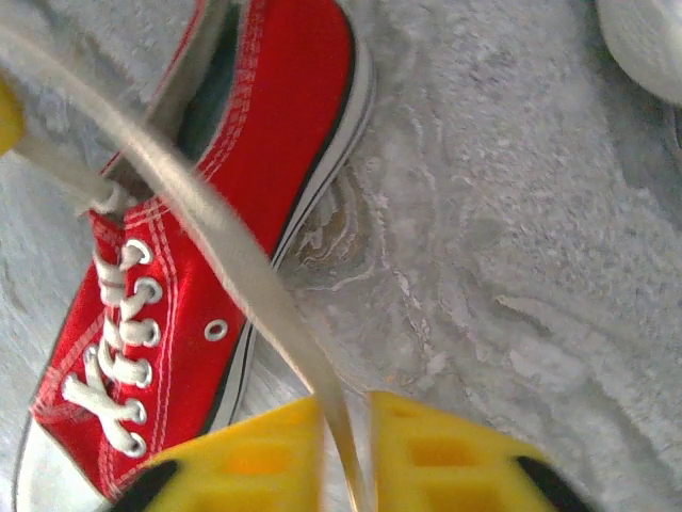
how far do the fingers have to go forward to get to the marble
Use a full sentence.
Along the gripper's pointing direction, the marble lies ahead of the fingertips by 6.4 centimetres.

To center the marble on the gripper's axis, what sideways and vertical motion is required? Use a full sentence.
To point right at the marble, I need to shift 5.1 centimetres right and 0.3 centimetres up.

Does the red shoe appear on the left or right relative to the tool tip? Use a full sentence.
With respect to the fingers, the red shoe is located on the left.

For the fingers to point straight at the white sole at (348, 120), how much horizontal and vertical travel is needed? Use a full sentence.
Lining the jaws up with the white sole at (348, 120) requires a translation of 0.2 centimetres right and 5.2 centimetres up.

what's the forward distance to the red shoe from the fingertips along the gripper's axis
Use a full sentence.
The axial distance from the jaws to the red shoe is 4.5 centimetres.

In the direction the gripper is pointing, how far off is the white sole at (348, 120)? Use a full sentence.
The white sole at (348, 120) lies ahead of the gripper tips, along the gripper axis, by 8.8 centimetres.

